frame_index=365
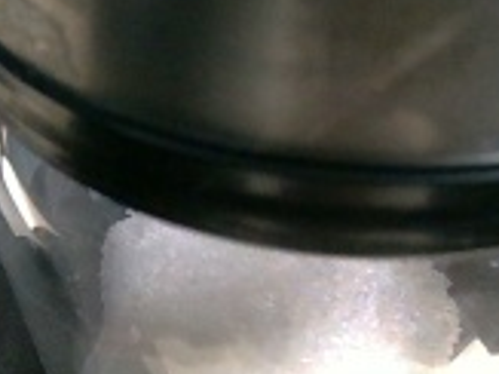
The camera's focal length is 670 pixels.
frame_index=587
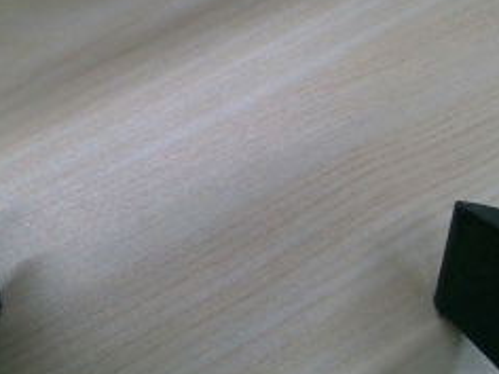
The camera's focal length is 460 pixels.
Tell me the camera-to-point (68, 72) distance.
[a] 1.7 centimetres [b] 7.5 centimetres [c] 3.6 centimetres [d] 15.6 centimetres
d
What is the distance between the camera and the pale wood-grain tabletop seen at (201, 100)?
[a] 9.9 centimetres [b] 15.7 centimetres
b
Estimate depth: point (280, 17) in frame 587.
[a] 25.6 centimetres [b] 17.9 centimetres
b
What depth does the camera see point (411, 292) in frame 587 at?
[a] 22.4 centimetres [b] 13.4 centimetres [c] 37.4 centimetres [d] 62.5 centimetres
b
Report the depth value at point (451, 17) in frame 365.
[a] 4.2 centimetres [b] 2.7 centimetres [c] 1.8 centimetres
a
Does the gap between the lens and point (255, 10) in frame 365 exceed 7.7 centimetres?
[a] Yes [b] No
b
